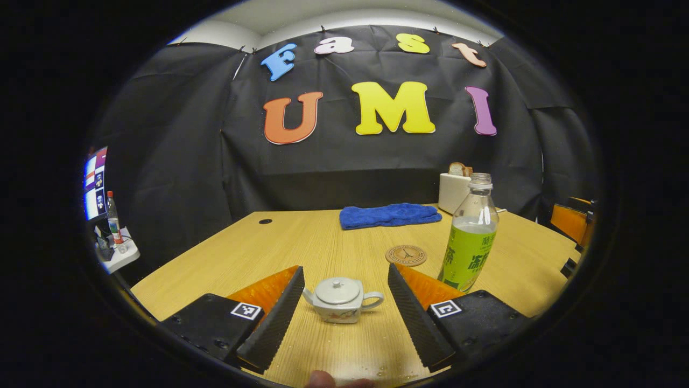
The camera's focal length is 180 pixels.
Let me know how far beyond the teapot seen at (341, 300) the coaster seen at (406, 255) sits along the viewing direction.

17.9 cm

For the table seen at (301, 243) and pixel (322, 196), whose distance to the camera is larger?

pixel (322, 196)

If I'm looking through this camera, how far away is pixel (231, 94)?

67.1 cm

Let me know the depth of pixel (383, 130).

65.0 cm

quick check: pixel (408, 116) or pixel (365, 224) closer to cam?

pixel (365, 224)

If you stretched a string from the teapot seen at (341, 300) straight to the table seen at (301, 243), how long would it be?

29.9 cm

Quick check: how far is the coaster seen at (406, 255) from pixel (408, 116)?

61.7 cm

